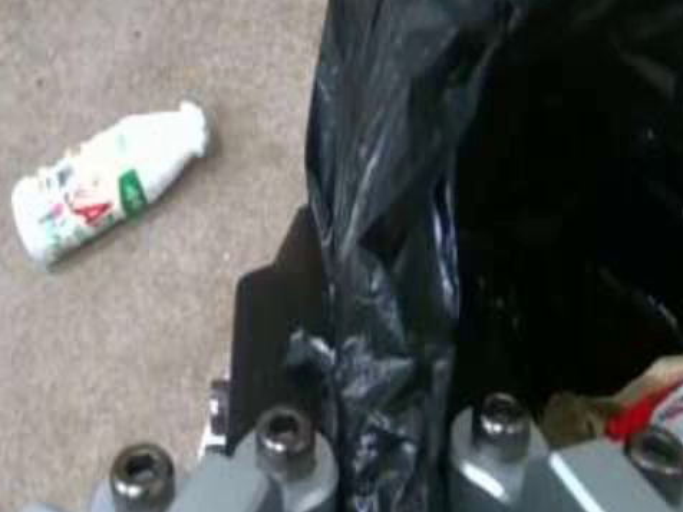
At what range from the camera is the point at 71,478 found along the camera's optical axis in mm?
435

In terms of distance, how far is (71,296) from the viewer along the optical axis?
0.493 m

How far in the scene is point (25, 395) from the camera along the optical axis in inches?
18.17

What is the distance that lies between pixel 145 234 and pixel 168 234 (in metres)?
0.018

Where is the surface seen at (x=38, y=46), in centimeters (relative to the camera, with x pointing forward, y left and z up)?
(60.8, 27.6, 14.3)

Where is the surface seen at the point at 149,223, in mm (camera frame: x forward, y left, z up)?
(515, 145, 18)

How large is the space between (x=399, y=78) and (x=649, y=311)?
0.594ft

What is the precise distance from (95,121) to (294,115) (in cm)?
16.8

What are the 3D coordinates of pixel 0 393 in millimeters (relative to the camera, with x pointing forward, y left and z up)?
(462, 238, -72)

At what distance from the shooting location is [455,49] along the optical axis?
114 mm

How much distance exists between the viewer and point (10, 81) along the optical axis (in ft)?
1.939

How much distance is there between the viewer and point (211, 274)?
0.495 m

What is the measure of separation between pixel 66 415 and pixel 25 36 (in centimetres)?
30.3

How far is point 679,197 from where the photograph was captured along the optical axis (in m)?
0.247

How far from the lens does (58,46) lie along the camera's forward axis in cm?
60.6

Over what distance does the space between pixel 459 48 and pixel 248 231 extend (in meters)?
0.404

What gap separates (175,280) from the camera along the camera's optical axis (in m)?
0.494

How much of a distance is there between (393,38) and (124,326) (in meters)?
0.404
